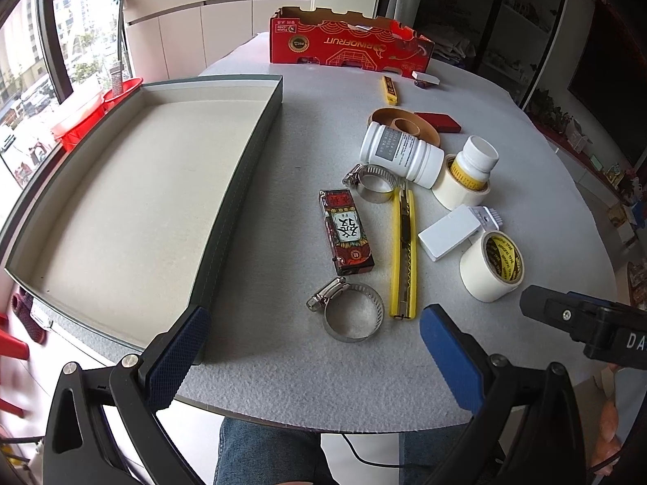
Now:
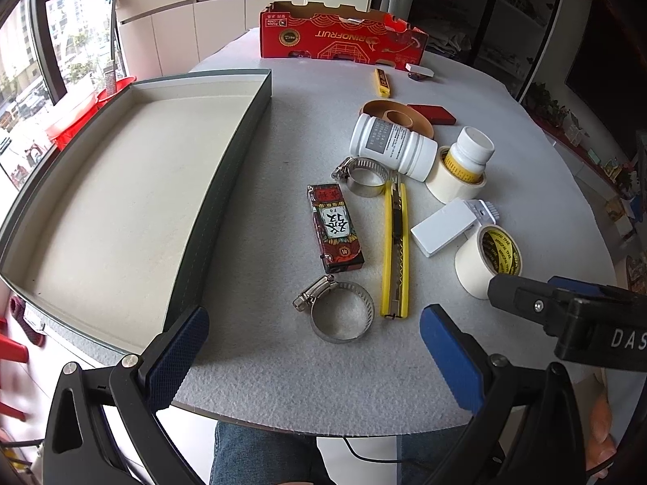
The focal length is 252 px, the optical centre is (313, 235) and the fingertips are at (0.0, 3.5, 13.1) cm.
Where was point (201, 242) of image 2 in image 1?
[218, 244]
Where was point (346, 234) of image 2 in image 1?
[357, 238]
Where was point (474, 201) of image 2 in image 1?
[478, 208]
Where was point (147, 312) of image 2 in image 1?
[162, 311]
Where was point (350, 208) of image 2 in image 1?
[360, 213]
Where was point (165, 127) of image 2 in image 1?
[177, 130]
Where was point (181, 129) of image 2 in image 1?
[193, 132]
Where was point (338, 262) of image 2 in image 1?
[350, 265]
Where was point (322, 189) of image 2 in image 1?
[334, 195]
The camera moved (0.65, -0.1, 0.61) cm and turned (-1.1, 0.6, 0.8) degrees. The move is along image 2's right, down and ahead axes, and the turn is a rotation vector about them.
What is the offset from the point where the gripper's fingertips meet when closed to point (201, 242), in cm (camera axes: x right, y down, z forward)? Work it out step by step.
In image 1: (218, 244)
Lens distortion: too large to triangulate
Depth ≈ 13.4 cm
Right of the camera ≈ -6.4 cm
Down from the camera ≈ 0.4 cm
Offset = (right, down, depth) - fingertips = (-6.4, 0.4, 13.4) - (0.0, 3.5, 13.1) = (-6.4, -3.1, 0.3) cm
Is that point where the fingertips would close? no
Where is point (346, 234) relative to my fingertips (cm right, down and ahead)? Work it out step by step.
In image 1: (357, 238)
Lens distortion: small
With the camera's turn undone = (357, 238) rotated by (1.1, -0.6, -0.8) degrees = (354, 233)
Parallax in x = 354 - 346 = 8 px, too small to triangulate
Depth ≈ 15.8 cm
Right of the camera = (x - centre x) × depth / focal length = (346 - 313) × 15.8 / 252 = 2.1 cm
Down from the camera = (y - centre y) × depth / focal length = (234 - 235) × 15.8 / 252 = -0.1 cm
Offset = (right, down, depth) - fingertips = (2.1, -0.1, 15.8) - (0.0, 3.5, 13.1) = (2.1, -3.6, 2.7) cm
Is that point where the fingertips would close? no
